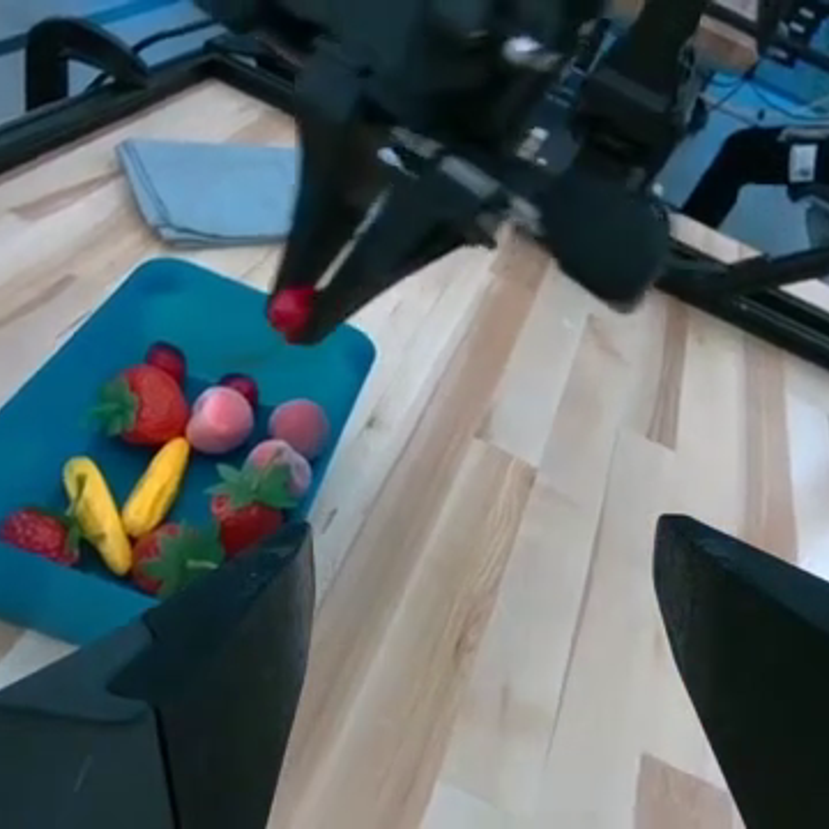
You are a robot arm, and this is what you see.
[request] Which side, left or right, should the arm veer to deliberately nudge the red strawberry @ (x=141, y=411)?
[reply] Left.
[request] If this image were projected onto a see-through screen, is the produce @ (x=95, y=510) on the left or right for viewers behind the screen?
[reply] Right.
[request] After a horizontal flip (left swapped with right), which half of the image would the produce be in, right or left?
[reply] Right.
